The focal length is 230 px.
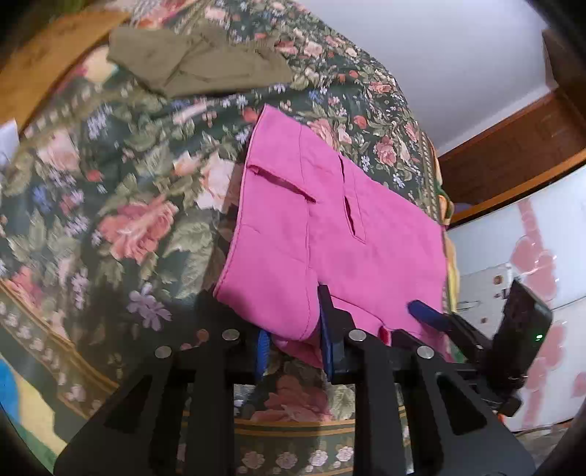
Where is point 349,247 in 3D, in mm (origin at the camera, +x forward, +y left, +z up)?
(173, -43, -9)

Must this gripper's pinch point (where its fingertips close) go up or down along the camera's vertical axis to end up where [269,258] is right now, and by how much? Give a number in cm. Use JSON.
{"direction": "up", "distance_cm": 2.4}

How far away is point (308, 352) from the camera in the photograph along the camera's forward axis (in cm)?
10.7

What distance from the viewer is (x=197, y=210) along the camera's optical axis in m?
0.136

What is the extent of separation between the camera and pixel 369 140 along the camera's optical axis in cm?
32.1

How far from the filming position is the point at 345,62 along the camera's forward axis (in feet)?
1.511

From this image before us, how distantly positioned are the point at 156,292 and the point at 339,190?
6.45 inches

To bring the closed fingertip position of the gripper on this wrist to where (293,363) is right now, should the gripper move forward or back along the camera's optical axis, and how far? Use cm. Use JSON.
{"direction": "back", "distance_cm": 2.1}

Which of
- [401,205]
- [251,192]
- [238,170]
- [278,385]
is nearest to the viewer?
[278,385]

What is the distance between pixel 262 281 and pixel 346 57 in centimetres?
67.0

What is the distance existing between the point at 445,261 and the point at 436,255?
0.109ft

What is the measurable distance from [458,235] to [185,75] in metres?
1.623

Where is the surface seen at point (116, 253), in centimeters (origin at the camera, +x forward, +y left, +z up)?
(10.9, 11.2, -1.1)

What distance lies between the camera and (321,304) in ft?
0.330

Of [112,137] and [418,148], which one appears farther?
[418,148]

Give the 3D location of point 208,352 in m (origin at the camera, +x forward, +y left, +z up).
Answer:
(0.067, 0.030, -0.041)

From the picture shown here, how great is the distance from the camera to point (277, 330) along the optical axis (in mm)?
88

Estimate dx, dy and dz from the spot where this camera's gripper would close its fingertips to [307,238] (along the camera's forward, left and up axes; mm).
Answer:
(7, -8, 33)

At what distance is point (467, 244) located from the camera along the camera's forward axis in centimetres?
115.3

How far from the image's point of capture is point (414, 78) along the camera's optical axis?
1.228m

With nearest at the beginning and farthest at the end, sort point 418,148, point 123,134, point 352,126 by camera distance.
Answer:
point 123,134
point 352,126
point 418,148

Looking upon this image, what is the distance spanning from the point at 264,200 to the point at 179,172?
0.092m

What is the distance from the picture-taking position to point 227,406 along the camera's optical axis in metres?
0.048

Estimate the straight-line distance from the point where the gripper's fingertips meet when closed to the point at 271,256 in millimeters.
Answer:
37

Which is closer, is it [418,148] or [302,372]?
[302,372]

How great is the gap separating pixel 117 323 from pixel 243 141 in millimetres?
168

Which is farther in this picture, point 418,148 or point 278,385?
point 418,148
